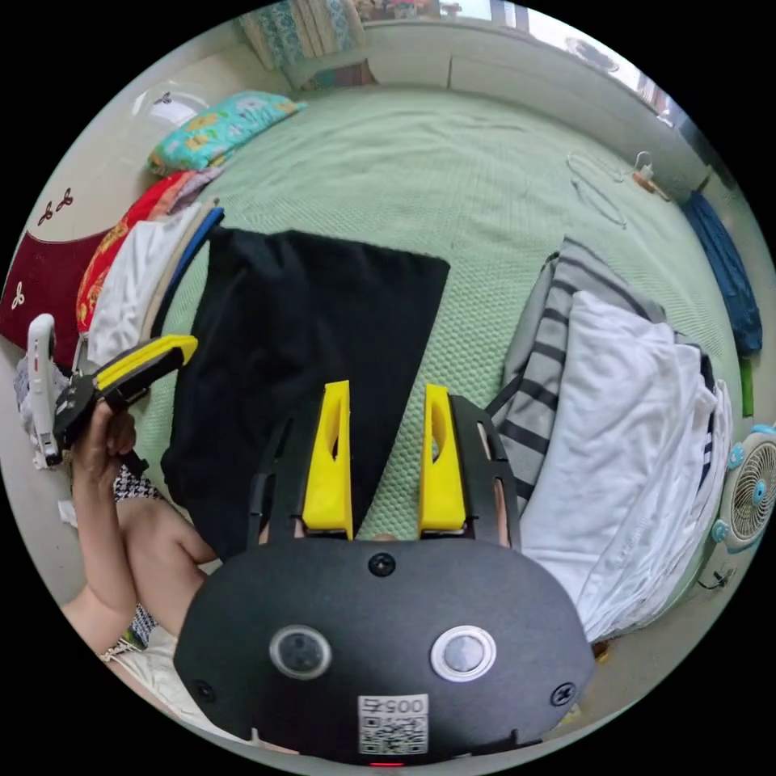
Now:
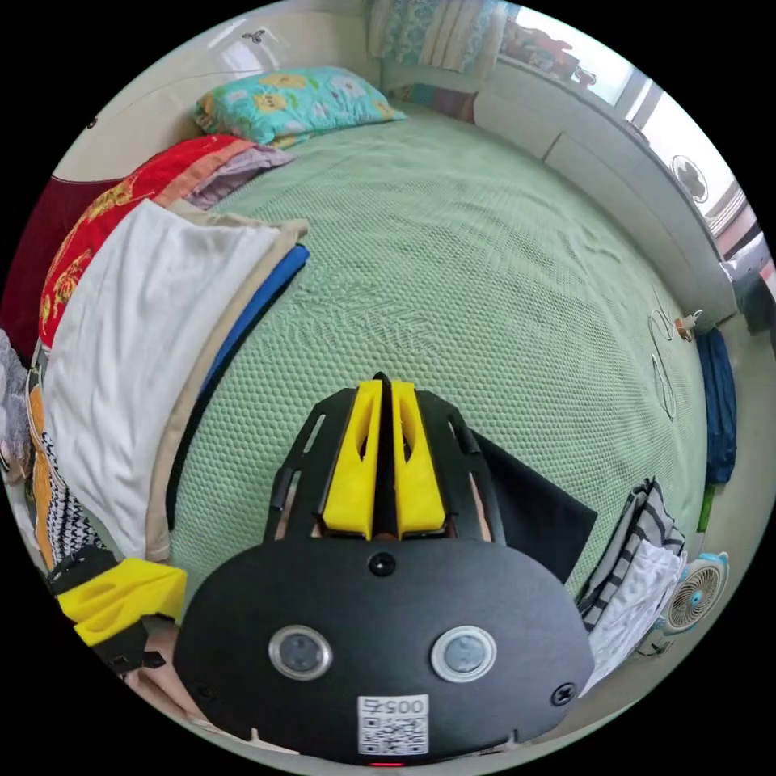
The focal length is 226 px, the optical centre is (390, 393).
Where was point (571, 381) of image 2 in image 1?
[397, 189]
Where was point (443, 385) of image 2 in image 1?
[278, 225]
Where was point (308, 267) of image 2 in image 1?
[225, 216]
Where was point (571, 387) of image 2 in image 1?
[395, 191]
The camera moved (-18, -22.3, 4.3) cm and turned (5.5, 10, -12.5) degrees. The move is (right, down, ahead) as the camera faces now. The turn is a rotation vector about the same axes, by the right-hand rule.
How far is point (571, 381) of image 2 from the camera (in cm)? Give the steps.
Same point in image 1: (397, 189)
Lens distortion: too large to triangulate
Depth ≈ 20.4 cm
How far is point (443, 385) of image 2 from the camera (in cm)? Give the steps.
Same point in image 1: (278, 225)
Lens distortion: too large to triangulate
Depth ≈ 18.1 cm
